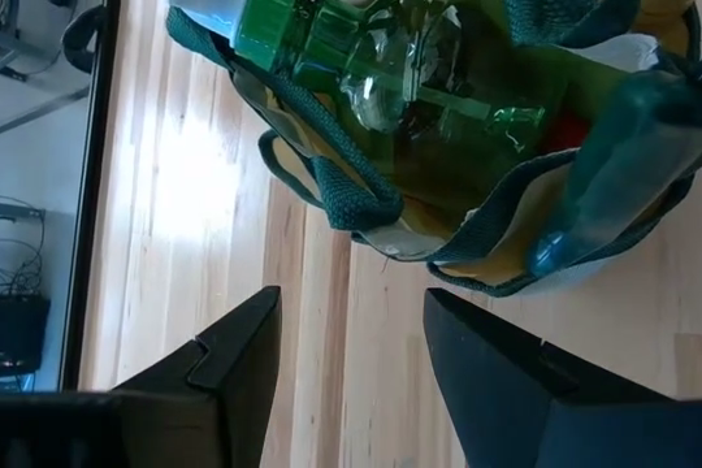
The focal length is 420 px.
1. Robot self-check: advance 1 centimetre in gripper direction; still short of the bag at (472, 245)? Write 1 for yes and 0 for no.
1
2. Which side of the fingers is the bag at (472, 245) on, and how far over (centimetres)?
right by 3.9
